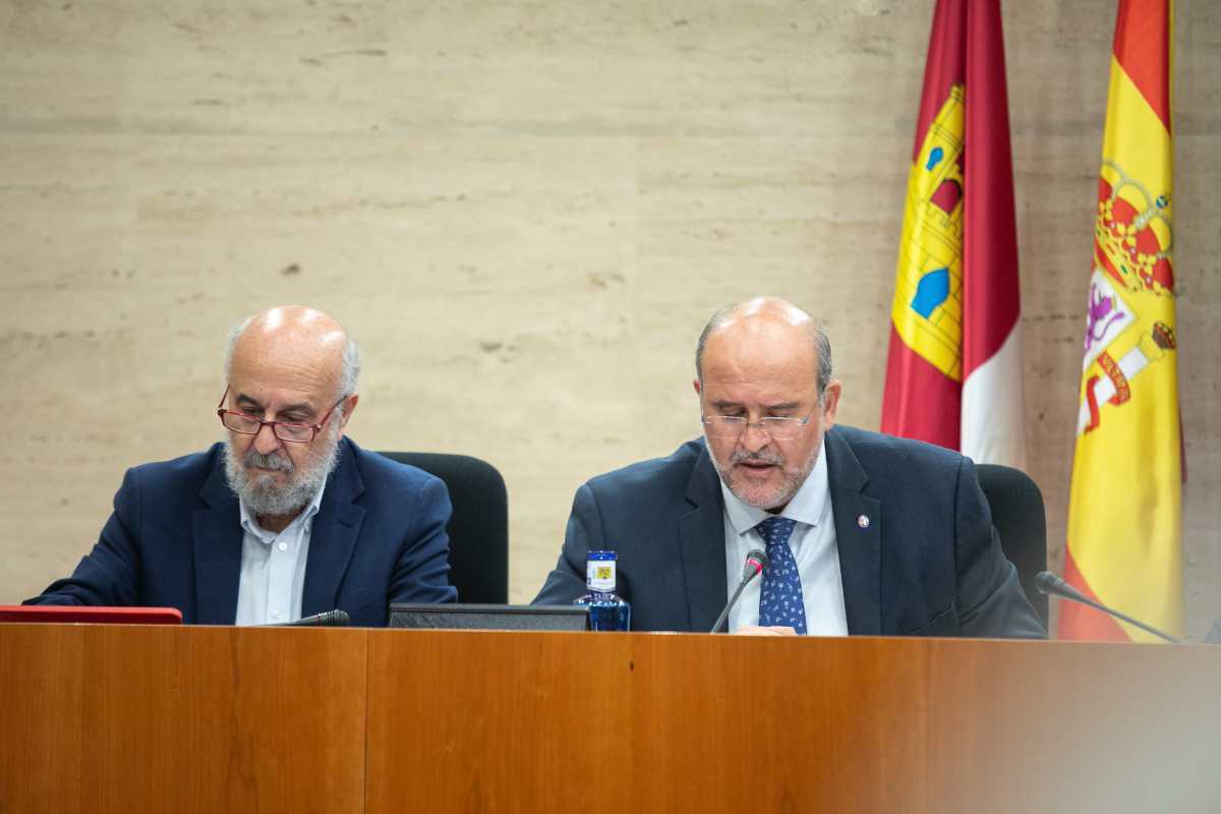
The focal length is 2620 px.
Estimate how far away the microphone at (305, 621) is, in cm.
386.3
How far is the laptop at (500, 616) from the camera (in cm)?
386.5
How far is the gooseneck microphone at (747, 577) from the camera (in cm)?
434.8
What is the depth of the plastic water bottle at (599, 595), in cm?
471.1
